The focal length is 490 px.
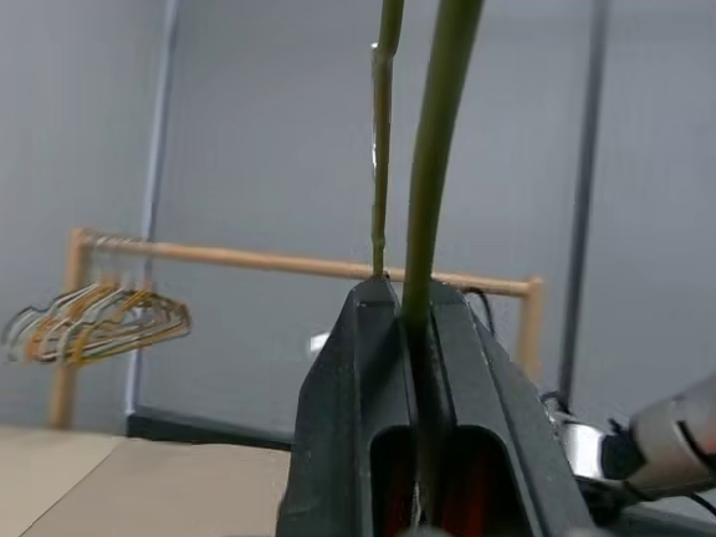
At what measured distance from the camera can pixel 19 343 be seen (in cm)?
66.9

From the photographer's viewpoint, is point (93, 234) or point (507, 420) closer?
point (507, 420)

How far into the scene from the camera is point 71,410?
0.80 metres

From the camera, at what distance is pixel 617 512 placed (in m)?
0.46

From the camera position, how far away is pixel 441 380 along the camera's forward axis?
6.7 centimetres

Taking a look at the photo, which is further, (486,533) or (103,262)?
(103,262)

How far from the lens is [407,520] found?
0.07 m

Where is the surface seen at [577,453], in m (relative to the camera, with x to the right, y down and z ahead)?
(0.197, 0.166, 0.442)

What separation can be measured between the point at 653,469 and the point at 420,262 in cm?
43.0

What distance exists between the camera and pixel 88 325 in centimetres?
70.9

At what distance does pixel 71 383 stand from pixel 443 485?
881 mm

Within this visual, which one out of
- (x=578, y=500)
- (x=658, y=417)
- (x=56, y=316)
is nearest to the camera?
(x=578, y=500)

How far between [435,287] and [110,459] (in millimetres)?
738

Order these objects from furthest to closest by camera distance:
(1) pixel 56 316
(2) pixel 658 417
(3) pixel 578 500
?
(1) pixel 56 316 → (2) pixel 658 417 → (3) pixel 578 500

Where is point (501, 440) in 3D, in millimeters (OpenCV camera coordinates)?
(18, 22, 62)

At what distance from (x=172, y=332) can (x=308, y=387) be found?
34.70 inches

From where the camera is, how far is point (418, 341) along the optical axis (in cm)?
7.5

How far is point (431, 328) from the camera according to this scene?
0.07 metres

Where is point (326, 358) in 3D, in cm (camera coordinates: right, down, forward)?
(-0.5, 1.3, 7.0)

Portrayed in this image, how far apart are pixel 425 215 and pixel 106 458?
2.466 feet

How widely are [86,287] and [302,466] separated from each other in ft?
2.76

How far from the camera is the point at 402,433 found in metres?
0.06
